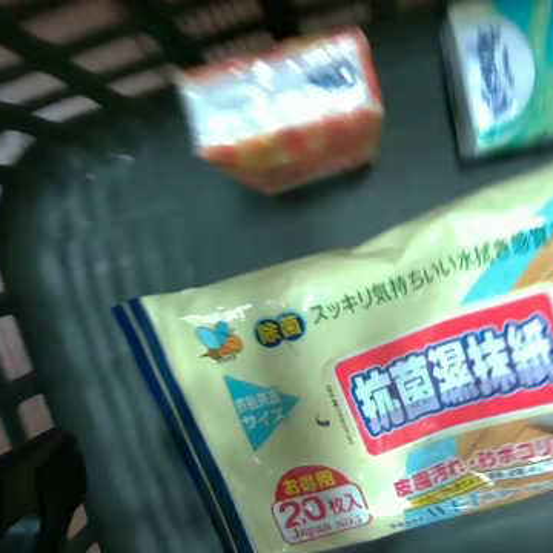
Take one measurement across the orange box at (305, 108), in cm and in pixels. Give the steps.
Real size ≈ 5.4 cm
Edges: (194, 143), (378, 86)
Apparent size = sqrt((378 - 194)^2 + (143 - 86)^2) = 193 px
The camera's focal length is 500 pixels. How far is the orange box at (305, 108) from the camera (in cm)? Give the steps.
Depth = focal length * real size / apparent size = 500 * 5.4 / 193 = 14.0 cm
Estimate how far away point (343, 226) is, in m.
0.21
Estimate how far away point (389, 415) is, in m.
0.19
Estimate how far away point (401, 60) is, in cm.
20.3
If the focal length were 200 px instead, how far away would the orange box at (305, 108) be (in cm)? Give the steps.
Depth = focal length * real size / apparent size = 200 * 5.4 / 193 = 5.6 cm
